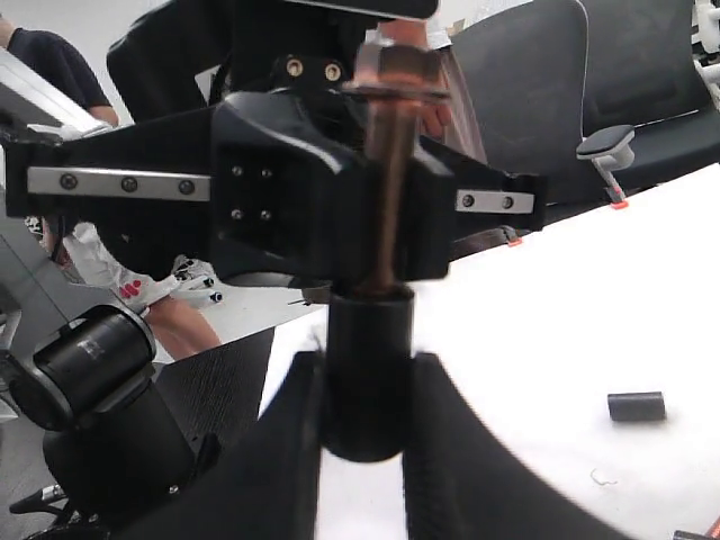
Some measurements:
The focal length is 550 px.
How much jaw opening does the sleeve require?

1.6 centimetres

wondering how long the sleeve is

3.1 centimetres

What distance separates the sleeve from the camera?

10.1 centimetres

